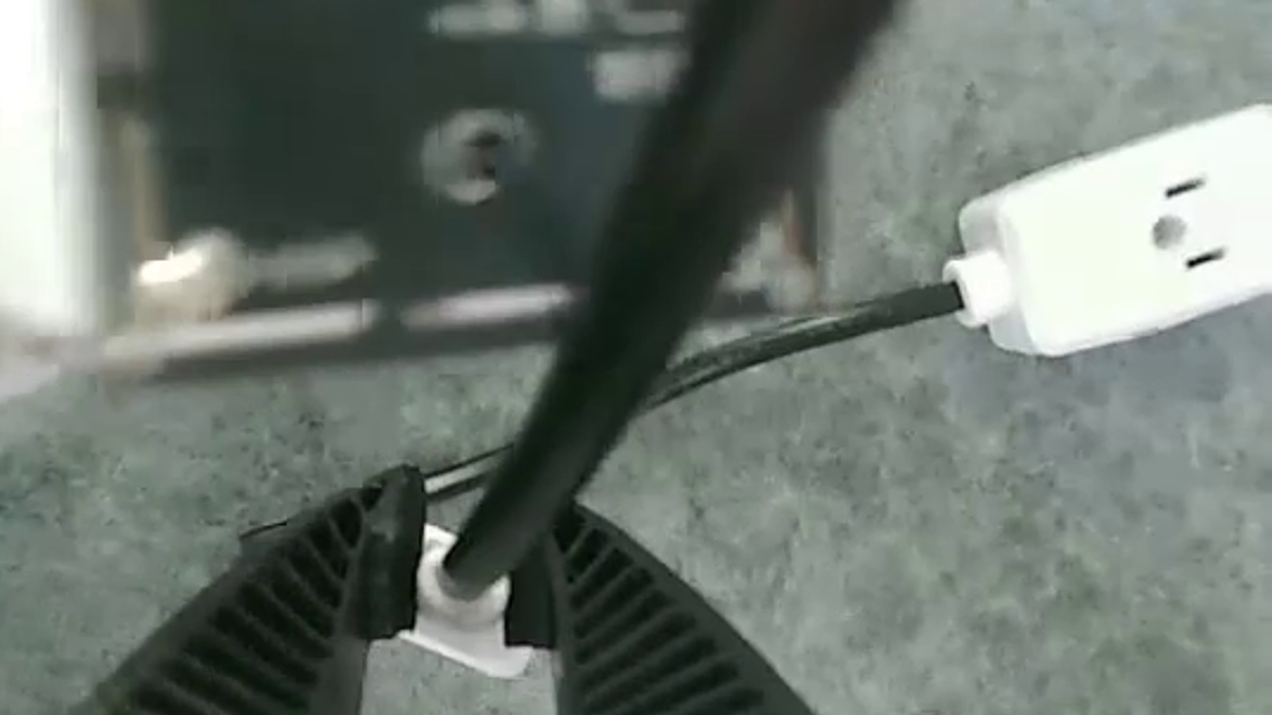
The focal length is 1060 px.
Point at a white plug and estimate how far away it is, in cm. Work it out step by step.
Location: (1112, 247)
Edge pixels: (1097, 155), (1152, 329)
Apparent size = √((1152 − 1097)² + (329 − 155)²) = 182 px
True size ≈ 3.0 cm
Distance = focal length × true size ÷ apparent size = 1060 × 3.0 ÷ 182 = 17.5 cm
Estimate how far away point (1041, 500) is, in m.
0.194
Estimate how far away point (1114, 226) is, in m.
0.172
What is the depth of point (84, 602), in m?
0.193
